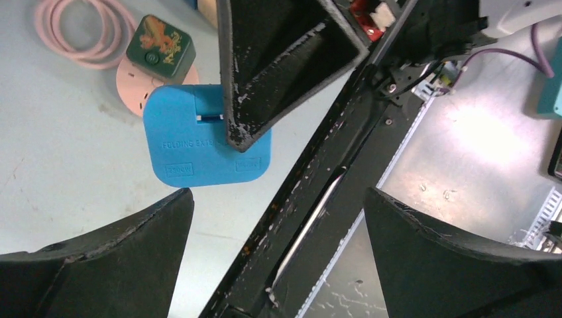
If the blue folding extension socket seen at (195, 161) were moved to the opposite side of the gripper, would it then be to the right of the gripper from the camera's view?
yes
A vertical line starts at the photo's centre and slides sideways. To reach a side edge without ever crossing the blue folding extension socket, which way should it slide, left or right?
right
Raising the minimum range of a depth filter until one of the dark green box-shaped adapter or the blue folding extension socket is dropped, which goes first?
the blue folding extension socket
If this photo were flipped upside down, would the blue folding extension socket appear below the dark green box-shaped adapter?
no
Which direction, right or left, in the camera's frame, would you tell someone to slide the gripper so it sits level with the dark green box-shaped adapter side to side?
left
